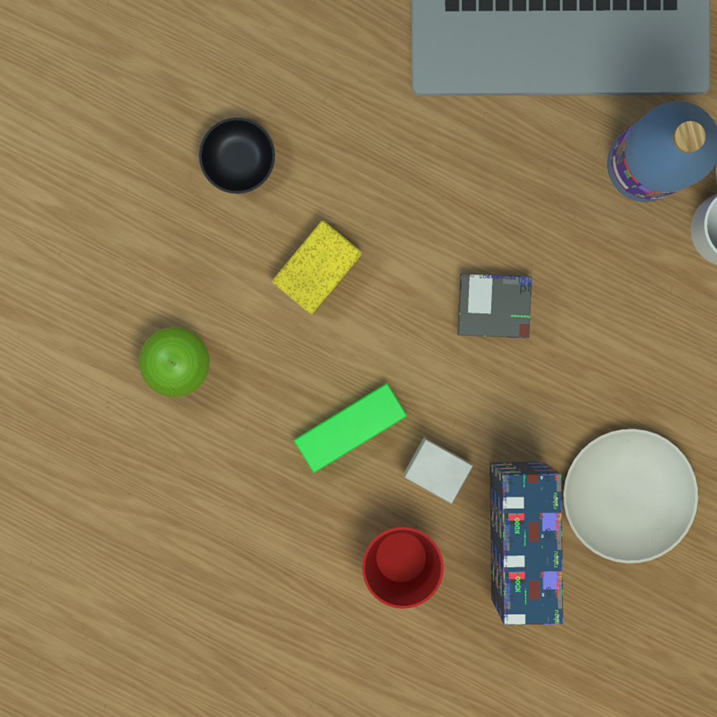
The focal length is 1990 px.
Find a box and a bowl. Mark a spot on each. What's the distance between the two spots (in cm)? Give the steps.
Box: pixel (437, 470), depth ~ 221.3 cm
Bowl: pixel (236, 155), depth ~ 226.9 cm
Gap in the image plane ~ 42.1 cm
Depth gap = 226.9 - 221.3 = 5.6 cm
Distance = sqrt(gap in the image plane**2 + depth gap**2) = sqrt(42.1**2 + 5.6**2) = 42.5 cm
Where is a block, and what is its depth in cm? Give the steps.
Position in the image: (350, 427)
Edge pixels: (303, 456), (397, 399)
Size in pixels = sqrt((397 - 303)**2 + (456 - 399)**2) = 110 px
Real size ~ 12.4 cm
Distance = focal length * real size / size in pixels = 1990 * 12.4 / 110 = 224.3 cm
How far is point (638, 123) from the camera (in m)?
2.060
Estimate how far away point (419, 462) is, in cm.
221.3
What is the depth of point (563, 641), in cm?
227.8
